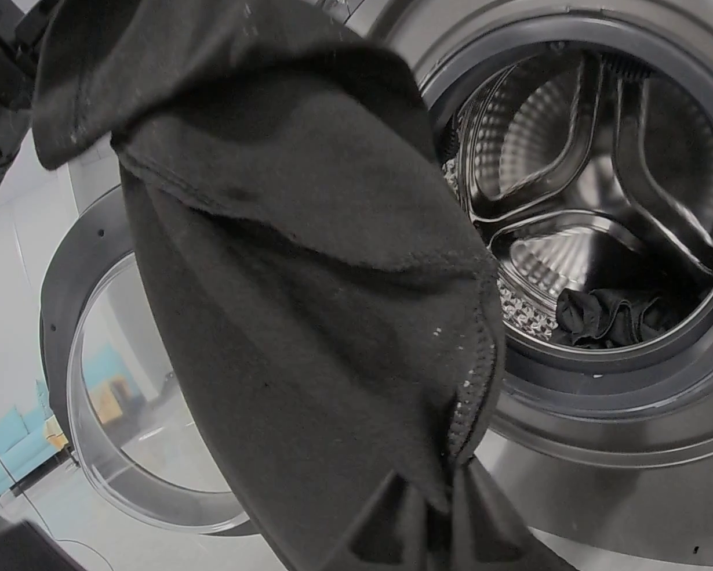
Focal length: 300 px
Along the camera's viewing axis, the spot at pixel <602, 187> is 32.9 cm out.
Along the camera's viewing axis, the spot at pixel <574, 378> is 24.0 cm out.
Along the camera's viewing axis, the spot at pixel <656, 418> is 15.3 cm out.
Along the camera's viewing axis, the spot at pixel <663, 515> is 15.3 cm out.
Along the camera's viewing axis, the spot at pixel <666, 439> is 15.1 cm out.
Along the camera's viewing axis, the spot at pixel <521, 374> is 26.6 cm out.
